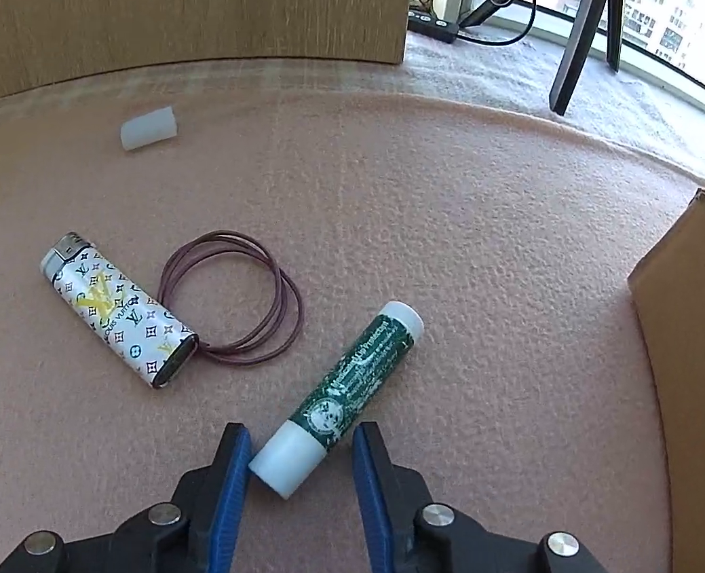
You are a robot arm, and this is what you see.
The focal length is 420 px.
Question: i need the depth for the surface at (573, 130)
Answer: 0.243 meters.

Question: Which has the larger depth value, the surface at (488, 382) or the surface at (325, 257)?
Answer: The surface at (325, 257).

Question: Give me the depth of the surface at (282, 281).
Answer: 0.154 meters.

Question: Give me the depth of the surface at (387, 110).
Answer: 0.224 meters.

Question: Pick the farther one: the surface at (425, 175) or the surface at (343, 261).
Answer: The surface at (425, 175).

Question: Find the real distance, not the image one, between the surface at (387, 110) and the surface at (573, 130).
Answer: 0.131 meters.

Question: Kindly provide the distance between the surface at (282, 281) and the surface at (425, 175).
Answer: 0.090 meters.

